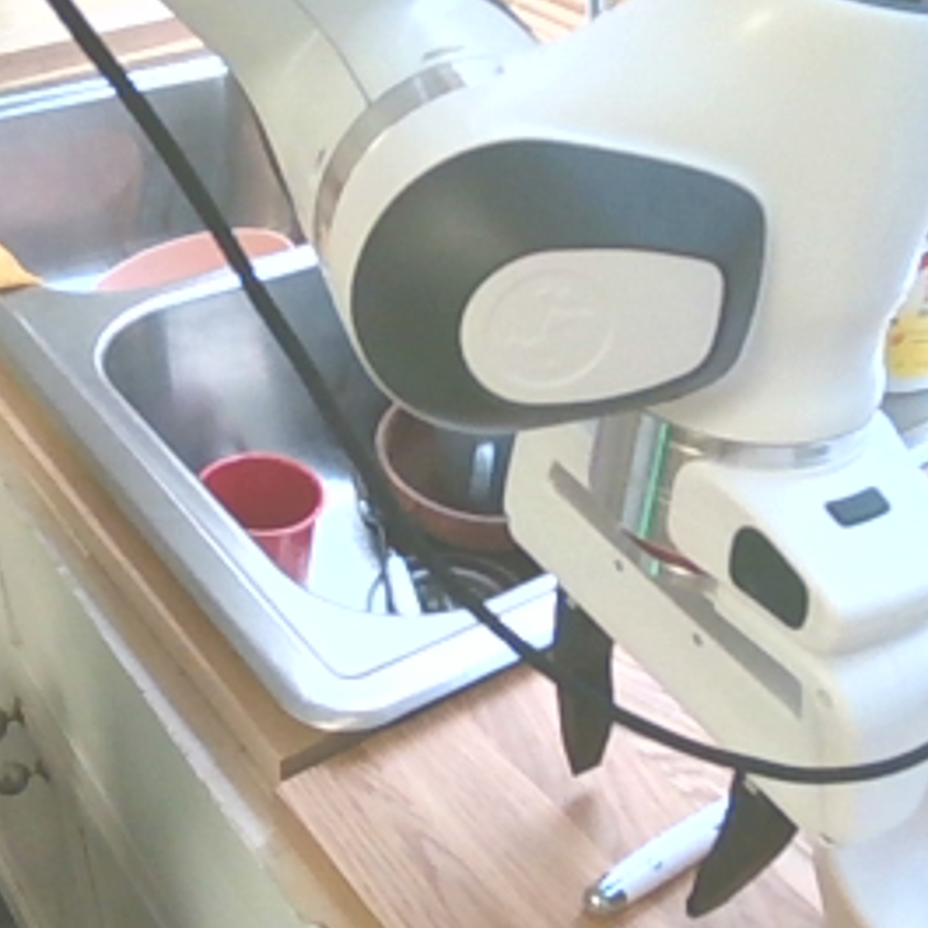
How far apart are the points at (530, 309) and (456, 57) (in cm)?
8.3
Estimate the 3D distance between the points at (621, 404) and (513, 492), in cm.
19.0
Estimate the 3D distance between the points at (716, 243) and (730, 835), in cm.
23.9
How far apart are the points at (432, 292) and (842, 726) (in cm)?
18.1
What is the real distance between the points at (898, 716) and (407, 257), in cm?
20.2
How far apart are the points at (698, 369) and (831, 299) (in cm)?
4.6
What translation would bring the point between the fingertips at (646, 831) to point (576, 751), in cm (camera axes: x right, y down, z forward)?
-2.6, -2.9, 1.8
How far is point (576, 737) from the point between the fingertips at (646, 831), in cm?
4.7
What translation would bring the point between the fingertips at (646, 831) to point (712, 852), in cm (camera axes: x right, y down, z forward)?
1.3, -0.8, -5.9
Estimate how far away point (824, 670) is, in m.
0.402
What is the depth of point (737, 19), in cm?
34.8
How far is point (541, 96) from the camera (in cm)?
34.9
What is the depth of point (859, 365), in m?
0.404
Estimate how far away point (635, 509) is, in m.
0.439
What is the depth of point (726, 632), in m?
0.457
